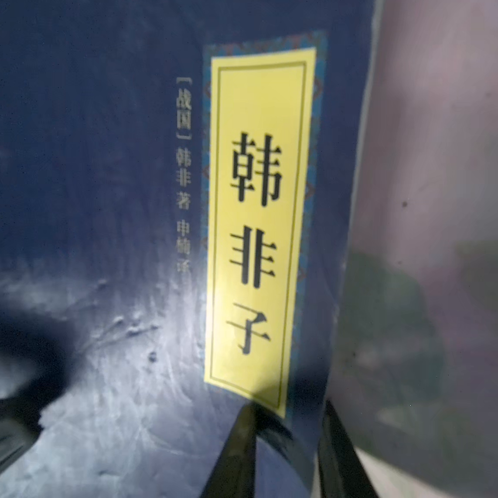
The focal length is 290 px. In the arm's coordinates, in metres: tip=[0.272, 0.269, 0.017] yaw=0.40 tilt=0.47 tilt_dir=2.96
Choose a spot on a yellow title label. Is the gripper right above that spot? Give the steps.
Yellow title label: at (262, 86)
Going straight down, the gripper lands at: (276, 409)
Gap right in the picture ≈ -0.001 m
Gap up in the picture ≈ 0.088 m
Picture right, in the arm's axes = (cos(yaw), sin(yaw)) = (cos(0.40), sin(0.40)) = (0.921, 0.389)
Picture up, in the arm's axes = (-sin(yaw), cos(yaw)) = (-0.389, 0.921)
Move = gap right × picture right + gap up × picture up = -0.001 × (0.921, 0.389) + 0.088 × (-0.389, 0.921) = (-0.035, 0.081) m
Goal = tip + move = (0.272, 0.269) + (-0.035, 0.081) = (0.237, 0.350) m
Length of the move = √((-0.035)² + 0.081²) = 0.088 m
Lined up (within 0.02 m)? 0.088 ≥ 0.02, so no
